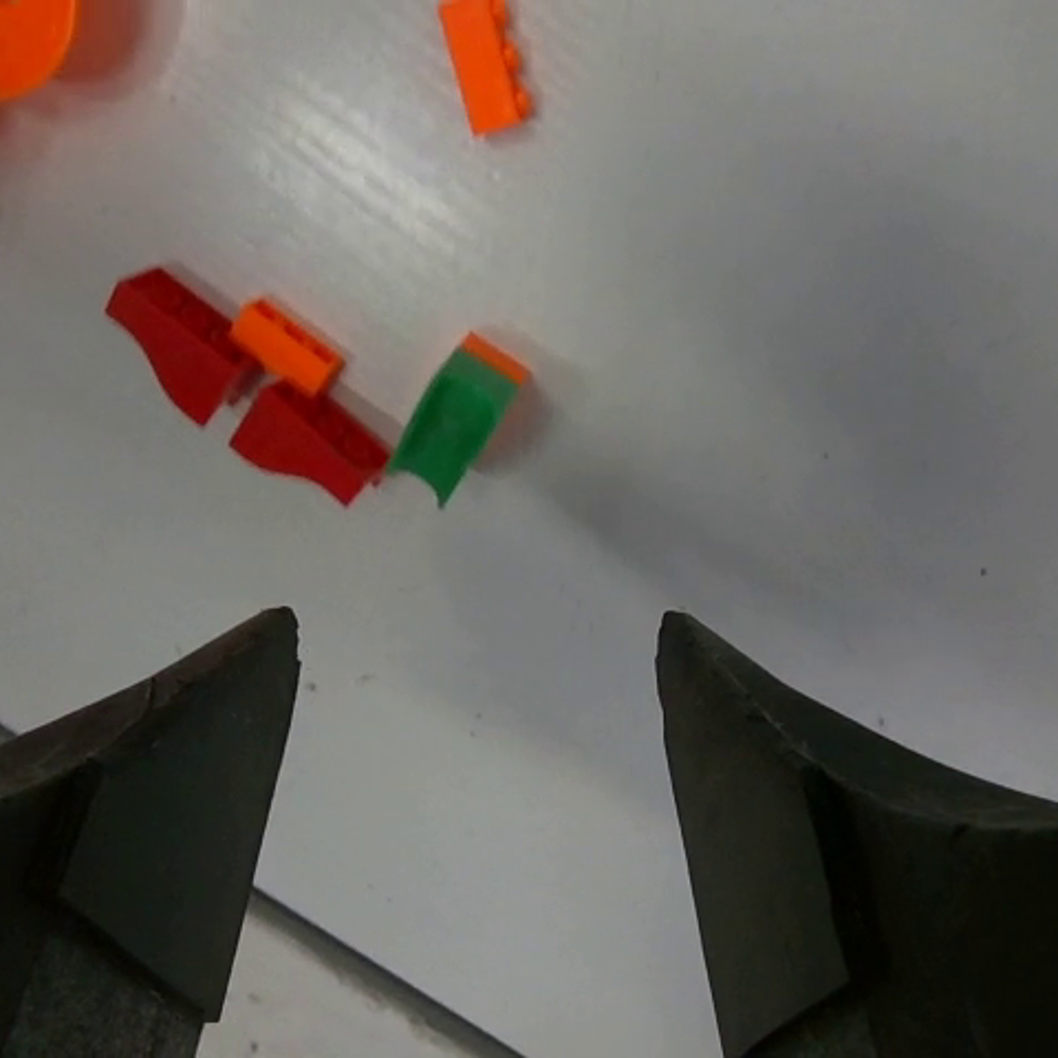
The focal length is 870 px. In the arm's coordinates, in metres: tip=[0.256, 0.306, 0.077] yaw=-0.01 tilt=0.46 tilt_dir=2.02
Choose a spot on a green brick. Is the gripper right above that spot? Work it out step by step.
Green brick: at (455, 433)
Going straight down, the gripper lands at: (543, 481)
Error right in the image: about -0.014 m
Error up in the image: about 0.020 m
Image right, in the arm's axes = (cos(yaw), sin(yaw)) = (cos(-0.01), sin(-0.01)) = (1.000, -0.010)
Image up, in the arm's axes = (-sin(yaw), cos(yaw)) = (0.010, 1.000)
Move = error right * image right + error up * image up = -0.014 * (1.000, -0.010) + 0.020 * (0.010, 1.000) = (-0.014, 0.020) m
Goal = tip + move = (0.256, 0.306) + (-0.014, 0.020) = (0.242, 0.326) m
Distance to move = sqrt((-0.014)^2 + 0.020^2) = 0.024 m
Lined up (within 0.02 m)? 0.024 >= 0.02, so no
